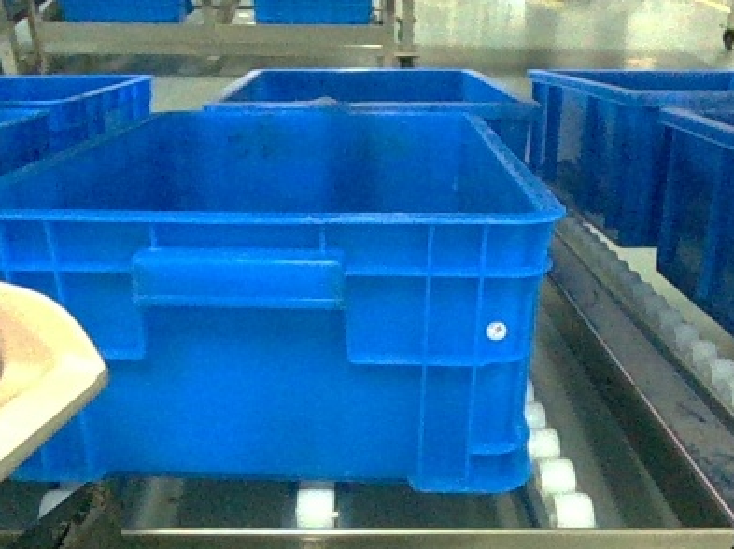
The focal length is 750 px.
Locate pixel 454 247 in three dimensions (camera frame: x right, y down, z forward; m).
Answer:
(0.043, -0.013, 0.369)

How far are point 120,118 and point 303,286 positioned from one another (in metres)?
0.738

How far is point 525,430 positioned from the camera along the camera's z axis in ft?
1.378

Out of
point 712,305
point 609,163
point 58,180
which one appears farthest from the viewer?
point 609,163

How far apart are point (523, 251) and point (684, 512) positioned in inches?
7.71

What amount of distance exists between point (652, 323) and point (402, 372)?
1.299 feet

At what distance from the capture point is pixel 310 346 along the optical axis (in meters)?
0.390

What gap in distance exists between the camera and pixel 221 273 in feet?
1.186

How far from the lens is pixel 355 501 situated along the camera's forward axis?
0.435 meters

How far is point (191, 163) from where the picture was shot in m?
0.781

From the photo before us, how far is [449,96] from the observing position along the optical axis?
1171 mm

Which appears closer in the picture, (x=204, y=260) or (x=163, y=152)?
(x=204, y=260)

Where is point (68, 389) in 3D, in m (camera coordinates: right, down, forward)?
(-0.111, 0.043, 0.273)

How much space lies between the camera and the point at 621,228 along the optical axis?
0.886m

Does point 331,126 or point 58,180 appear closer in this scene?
point 58,180

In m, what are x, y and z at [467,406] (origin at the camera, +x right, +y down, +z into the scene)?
(0.055, 0.072, 0.402)

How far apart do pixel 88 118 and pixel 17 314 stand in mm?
676

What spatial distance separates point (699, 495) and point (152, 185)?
1.731ft

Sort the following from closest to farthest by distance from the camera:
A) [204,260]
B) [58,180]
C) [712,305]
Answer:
[204,260] → [58,180] → [712,305]

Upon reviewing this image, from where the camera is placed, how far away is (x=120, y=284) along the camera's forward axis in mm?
379

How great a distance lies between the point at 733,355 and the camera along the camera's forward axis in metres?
0.698

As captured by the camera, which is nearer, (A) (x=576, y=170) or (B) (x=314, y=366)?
(B) (x=314, y=366)

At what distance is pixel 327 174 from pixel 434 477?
43.8 centimetres
